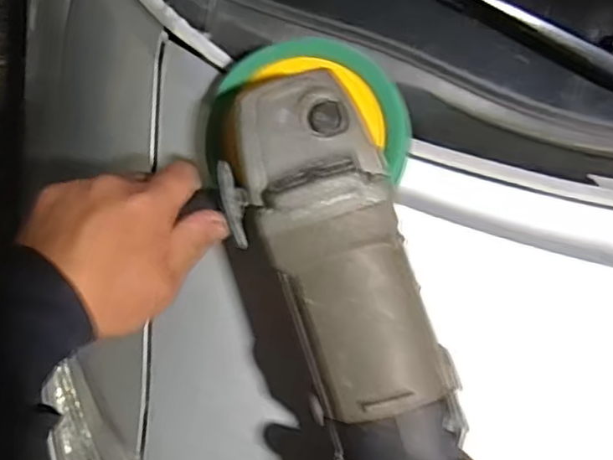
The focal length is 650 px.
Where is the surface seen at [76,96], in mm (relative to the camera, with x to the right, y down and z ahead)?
(-223, -129, 600)

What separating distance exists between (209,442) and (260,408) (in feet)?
0.181

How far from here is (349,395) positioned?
15.08 inches

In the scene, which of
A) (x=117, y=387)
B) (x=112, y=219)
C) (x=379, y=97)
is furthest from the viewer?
(x=117, y=387)

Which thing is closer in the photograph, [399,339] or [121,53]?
[399,339]

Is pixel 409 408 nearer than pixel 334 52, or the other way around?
pixel 409 408

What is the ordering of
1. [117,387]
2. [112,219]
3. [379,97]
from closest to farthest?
[112,219]
[379,97]
[117,387]

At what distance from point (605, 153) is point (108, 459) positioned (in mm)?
498

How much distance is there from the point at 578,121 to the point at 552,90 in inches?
1.30

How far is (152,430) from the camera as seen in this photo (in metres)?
0.547

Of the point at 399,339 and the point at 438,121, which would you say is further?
the point at 438,121

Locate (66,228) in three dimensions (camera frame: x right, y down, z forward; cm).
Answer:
(-13.9, -0.1, 36.2)

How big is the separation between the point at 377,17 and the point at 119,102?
0.775 feet

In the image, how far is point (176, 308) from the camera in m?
0.524

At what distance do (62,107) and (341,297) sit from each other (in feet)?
1.250

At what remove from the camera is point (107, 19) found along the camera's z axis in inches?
22.01

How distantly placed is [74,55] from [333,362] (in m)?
0.394

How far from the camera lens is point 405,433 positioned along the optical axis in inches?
15.21

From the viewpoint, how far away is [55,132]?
623 millimetres

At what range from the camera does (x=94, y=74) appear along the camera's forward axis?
0.581 metres

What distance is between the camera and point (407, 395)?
382mm

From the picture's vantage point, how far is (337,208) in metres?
0.375

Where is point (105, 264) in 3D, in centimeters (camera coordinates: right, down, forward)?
(-11.4, 1.9, 35.8)
